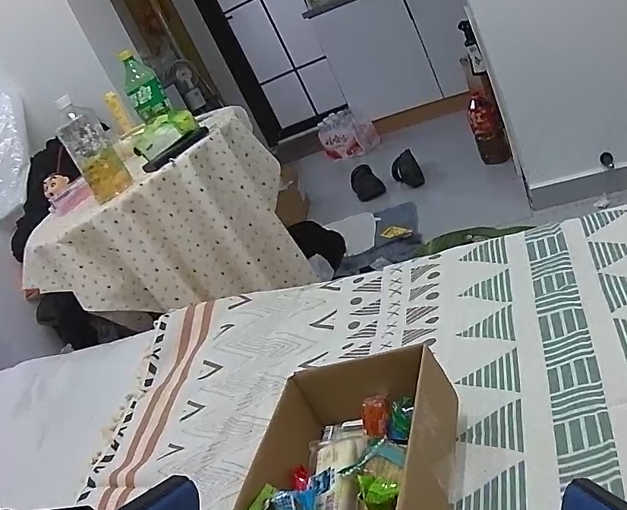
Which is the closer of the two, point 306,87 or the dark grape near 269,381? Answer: Not in frame.
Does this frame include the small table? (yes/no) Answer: Yes.
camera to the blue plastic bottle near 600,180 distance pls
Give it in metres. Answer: Can't see any blue plastic bottle.
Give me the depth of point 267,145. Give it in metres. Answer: 3.658 m.
